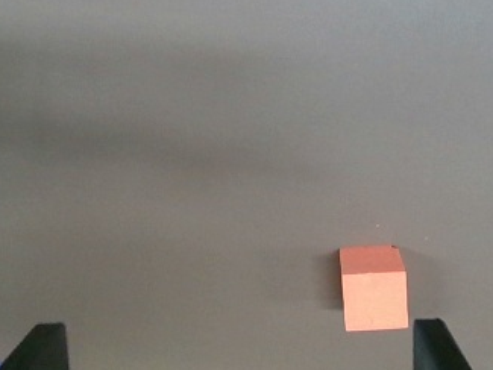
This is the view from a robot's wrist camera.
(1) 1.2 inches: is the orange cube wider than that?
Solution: Yep.
